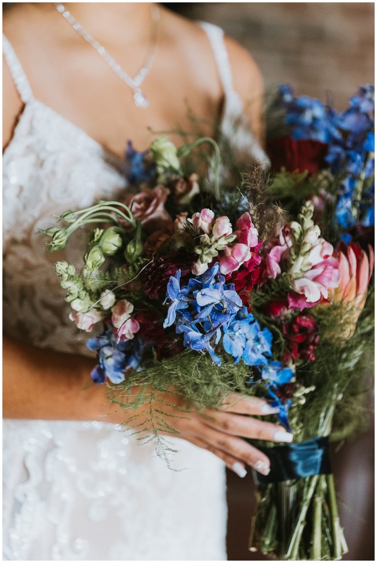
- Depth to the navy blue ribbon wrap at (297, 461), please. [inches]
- Roughly 21.2 inches from the viewpoint.
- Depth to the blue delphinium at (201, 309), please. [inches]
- Roughly 15.4 inches from the viewpoint.
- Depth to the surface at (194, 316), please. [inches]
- Roughly 15.6 inches from the viewpoint.
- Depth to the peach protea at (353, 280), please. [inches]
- Roughly 18.8 inches from the viewpoint.
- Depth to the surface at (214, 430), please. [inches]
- Roughly 20.9 inches from the viewpoint.
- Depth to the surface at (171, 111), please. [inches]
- Roughly 28.6 inches from the viewpoint.
